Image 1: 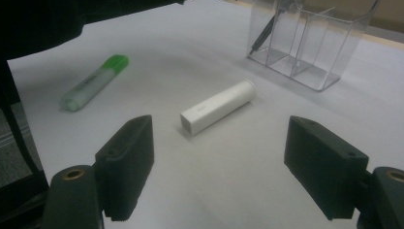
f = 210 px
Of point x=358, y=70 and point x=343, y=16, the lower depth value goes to point x=343, y=16.
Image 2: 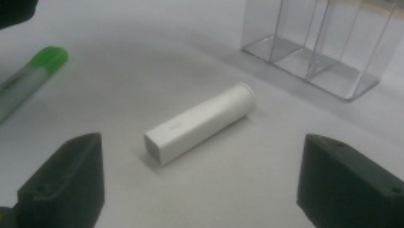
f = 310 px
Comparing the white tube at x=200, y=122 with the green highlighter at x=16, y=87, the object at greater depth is the green highlighter.
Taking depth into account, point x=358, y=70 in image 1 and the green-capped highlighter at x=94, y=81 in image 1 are 36 cm apart.
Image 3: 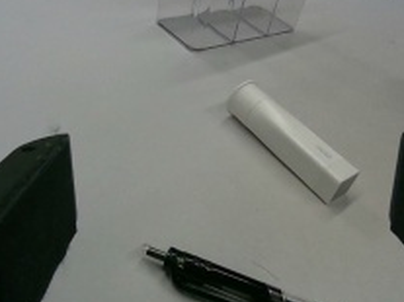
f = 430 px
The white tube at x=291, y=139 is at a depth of 24 cm.
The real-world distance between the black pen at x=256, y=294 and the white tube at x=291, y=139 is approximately 10 cm.
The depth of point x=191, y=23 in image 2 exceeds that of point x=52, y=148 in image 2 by 18 cm.
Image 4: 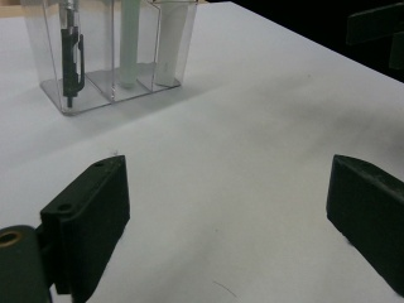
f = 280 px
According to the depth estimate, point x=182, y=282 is 15 cm from the camera.
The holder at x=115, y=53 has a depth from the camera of 22 cm.
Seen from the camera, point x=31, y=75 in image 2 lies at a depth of 27 cm.
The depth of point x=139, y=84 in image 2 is 29 cm.
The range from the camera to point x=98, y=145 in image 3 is 24 cm.
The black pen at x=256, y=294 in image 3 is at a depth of 18 cm.
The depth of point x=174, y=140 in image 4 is 23 cm.
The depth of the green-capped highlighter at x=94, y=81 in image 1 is 26 cm.
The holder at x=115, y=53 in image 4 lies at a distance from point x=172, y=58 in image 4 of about 6 cm.
